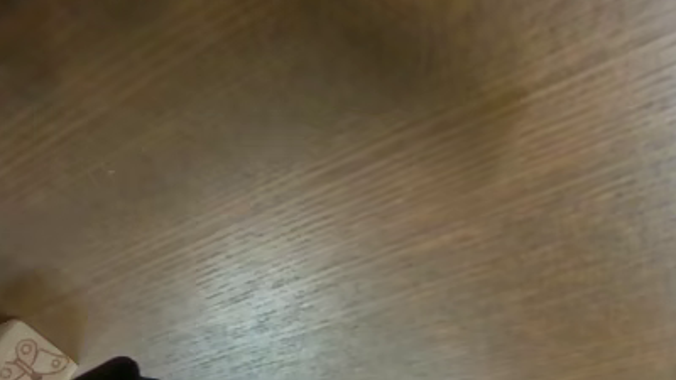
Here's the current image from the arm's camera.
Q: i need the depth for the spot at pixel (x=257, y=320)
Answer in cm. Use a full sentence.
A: The distance from the camera to the spot at pixel (x=257, y=320) is 19.1cm.
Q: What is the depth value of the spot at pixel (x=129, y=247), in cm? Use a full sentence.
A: Looking through the camera, the spot at pixel (x=129, y=247) is about 18.4cm away.
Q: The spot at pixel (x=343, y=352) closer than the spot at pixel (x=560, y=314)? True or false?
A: False.
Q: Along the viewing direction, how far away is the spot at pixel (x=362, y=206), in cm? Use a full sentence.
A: Judging by eye, the spot at pixel (x=362, y=206) is 15.6cm from the camera.
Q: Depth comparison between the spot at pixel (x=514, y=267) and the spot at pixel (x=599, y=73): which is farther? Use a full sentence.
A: Between the spot at pixel (x=514, y=267) and the spot at pixel (x=599, y=73), the greater distance from the camera belongs to the spot at pixel (x=514, y=267).
